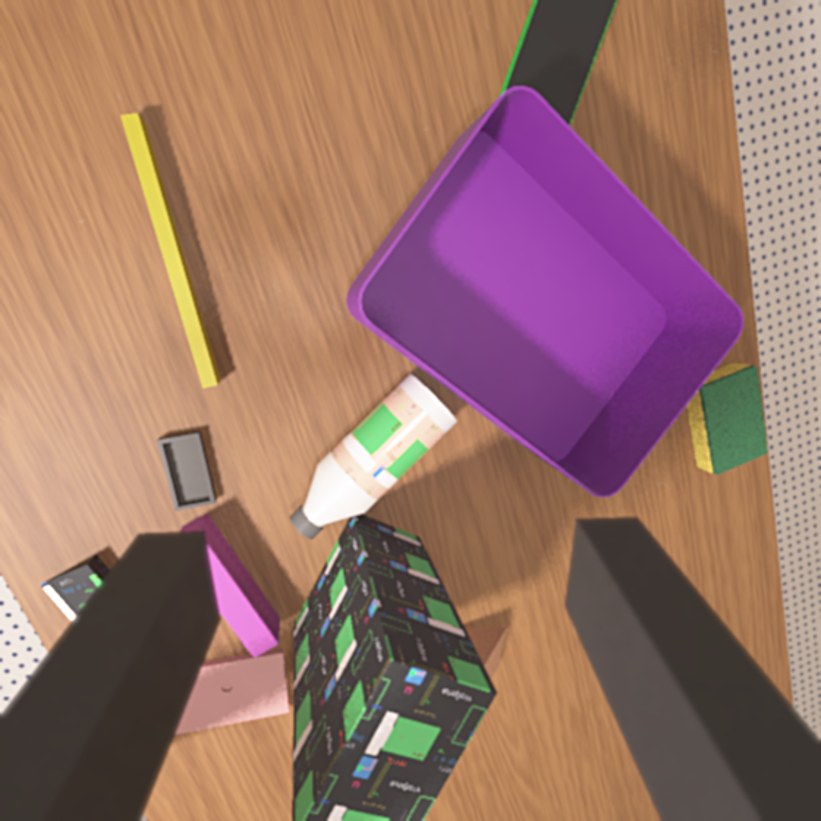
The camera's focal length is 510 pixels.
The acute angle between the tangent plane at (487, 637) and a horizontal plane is 90 deg.
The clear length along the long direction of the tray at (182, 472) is 6.0 centimeters.
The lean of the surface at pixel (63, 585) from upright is 68 deg.
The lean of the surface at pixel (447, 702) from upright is 90 deg.
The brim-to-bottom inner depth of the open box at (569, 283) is 9.4 centimeters.
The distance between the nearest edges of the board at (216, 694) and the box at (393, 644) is 3.0 centimeters.
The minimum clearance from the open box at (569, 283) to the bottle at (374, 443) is 1.0 centimeters.
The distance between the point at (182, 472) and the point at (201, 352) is 11.4 centimeters.
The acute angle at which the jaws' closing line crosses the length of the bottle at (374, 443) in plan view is 42 deg.
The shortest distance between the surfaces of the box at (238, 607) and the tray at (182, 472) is 1.1 centimeters.
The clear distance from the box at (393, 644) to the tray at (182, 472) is 12.1 centimeters.
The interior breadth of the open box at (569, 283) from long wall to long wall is 19.9 centimeters.
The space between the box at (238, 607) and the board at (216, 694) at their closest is 2.5 centimeters.
